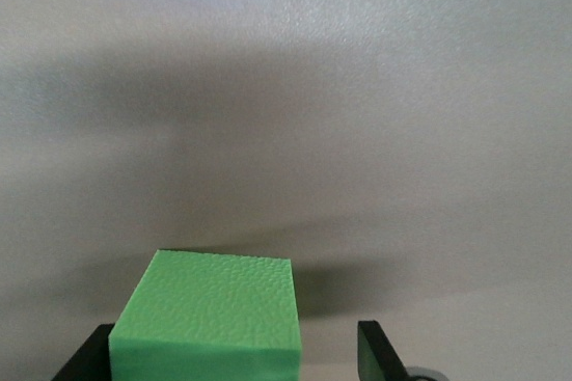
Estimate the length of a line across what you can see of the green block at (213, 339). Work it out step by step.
Actual size ≈ 5.9 cm
Edge pixels: (109, 339), (299, 339)
Size in the image = 299 - 109 = 190 px
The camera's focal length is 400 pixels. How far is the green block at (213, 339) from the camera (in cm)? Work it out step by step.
Depth = focal length · actual size / size in the image = 400 · 5.9 / 190 = 12.4 cm
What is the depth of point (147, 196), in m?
0.170
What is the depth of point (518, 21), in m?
0.148
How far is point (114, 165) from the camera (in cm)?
16.6
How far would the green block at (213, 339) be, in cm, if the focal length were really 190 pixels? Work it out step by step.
Depth = focal length · actual size / size in the image = 190 · 5.9 / 190 = 5.9 cm
